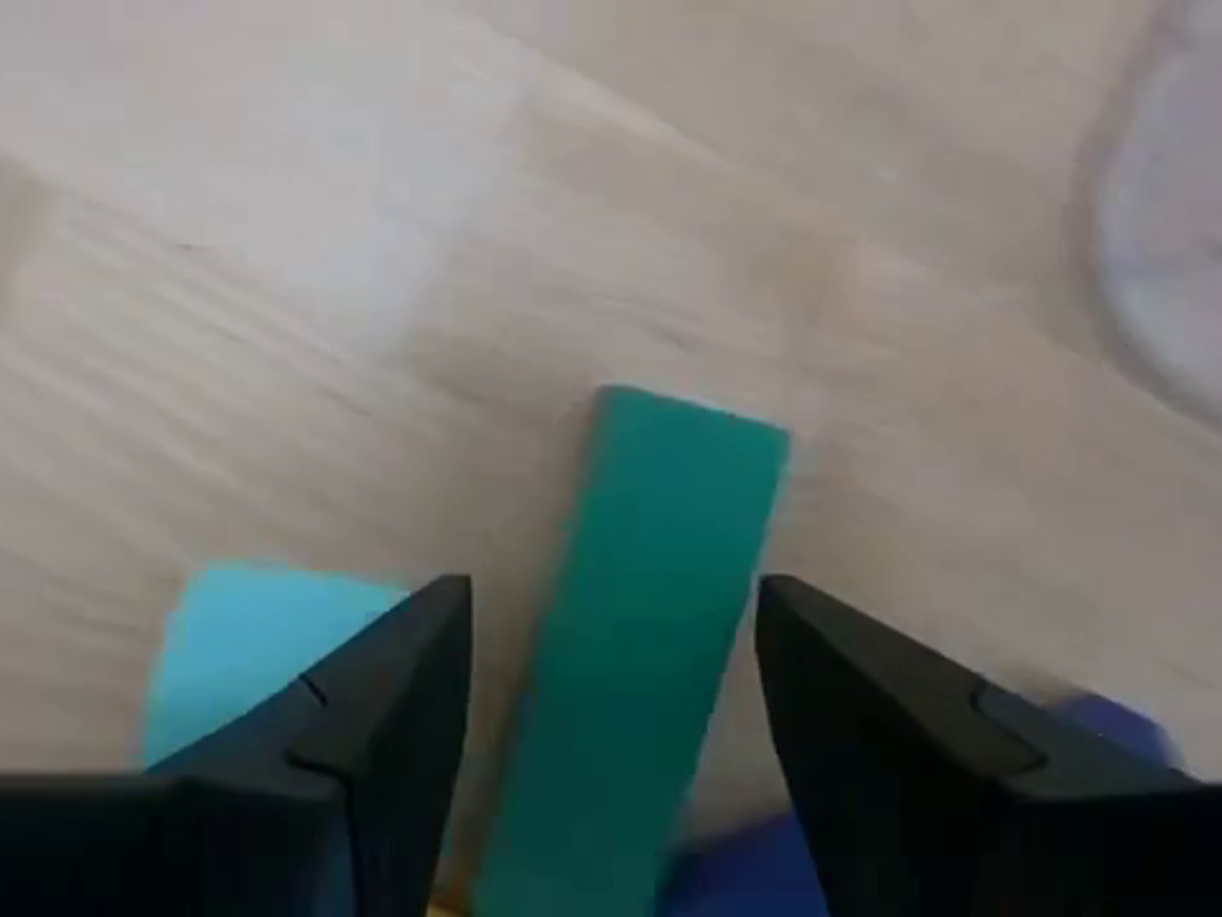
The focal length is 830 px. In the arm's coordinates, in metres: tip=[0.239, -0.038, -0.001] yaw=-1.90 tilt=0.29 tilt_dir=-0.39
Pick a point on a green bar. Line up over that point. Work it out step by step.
Green bar: pixel (647, 612)
Going straight down, the gripper lands at: (617, 596)
Error right in the image ≈ 0.004 m
Error up in the image ≈ -0.003 m
Image right, in the arm's axes = (cos(yaw), sin(yaw)) = (cos(-1.90), sin(-1.90)) = (-0.323, -0.946)
Image up, in the arm's axes = (-sin(yaw), cos(yaw)) = (0.946, -0.323)
Move = error right × image right + error up × image up = 0.004 × (-0.323, -0.946) + (-0.003) × (0.946, -0.323) = (-0.004, -0.003) m
Target = tip + move = (0.239, -0.038) + (-0.004, -0.003) = (0.235, -0.041) m
Length of the move = √((-0.004)² + (-0.003)²) = 0.005 m
Lined up before the move (within 0.02 m)? 0.005 < 0.02, so yes
